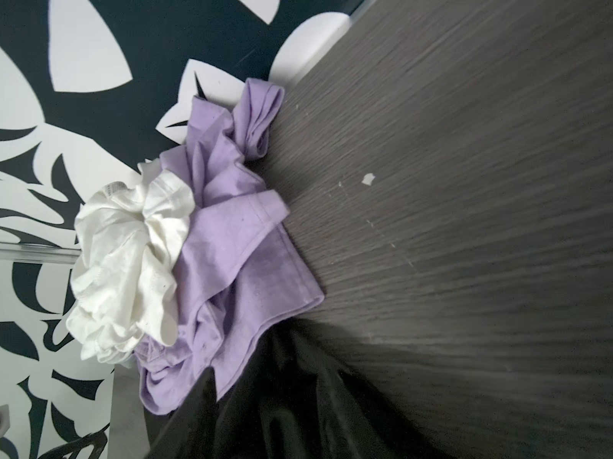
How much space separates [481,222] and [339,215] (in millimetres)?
74

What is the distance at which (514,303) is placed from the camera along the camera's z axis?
0.11m

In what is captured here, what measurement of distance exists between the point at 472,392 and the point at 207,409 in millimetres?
104

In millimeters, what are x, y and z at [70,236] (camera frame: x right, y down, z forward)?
(-535, 14, 511)

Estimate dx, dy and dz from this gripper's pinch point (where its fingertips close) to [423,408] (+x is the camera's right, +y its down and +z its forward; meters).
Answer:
(0.066, 0.024, 0.031)

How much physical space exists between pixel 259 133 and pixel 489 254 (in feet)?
0.60

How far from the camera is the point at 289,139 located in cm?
21.8

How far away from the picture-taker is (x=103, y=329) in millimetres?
210

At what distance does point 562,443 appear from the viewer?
97 millimetres

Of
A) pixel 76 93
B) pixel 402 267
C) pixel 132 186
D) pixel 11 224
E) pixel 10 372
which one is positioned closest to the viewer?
pixel 402 267

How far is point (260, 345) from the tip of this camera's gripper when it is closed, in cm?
6.9

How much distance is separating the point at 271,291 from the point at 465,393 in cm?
10.5

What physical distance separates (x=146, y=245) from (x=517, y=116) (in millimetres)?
260

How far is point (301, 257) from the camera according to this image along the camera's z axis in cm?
18.8

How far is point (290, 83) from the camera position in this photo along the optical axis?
0.26m

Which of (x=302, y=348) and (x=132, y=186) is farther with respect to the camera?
(x=132, y=186)

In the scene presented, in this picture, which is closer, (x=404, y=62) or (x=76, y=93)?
(x=404, y=62)

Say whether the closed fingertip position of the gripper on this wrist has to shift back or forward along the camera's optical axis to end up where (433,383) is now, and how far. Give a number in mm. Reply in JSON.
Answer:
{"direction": "forward", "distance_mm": 29}

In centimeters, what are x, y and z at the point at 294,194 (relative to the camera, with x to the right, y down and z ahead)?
(-1.2, -2.6, 20.4)

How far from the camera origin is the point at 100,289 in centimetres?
21.7

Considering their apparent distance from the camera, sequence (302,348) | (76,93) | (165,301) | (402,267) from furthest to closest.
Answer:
(76,93) > (165,301) > (302,348) > (402,267)

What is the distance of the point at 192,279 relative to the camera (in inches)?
7.19

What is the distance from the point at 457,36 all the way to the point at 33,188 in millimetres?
549

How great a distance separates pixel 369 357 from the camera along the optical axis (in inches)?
5.63

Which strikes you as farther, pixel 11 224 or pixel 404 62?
pixel 11 224

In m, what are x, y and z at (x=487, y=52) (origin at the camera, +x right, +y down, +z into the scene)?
(0.080, -0.075, 0.130)

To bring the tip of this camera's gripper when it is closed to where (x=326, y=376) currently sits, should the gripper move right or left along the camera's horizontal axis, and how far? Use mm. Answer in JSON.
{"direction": "right", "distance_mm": 21}
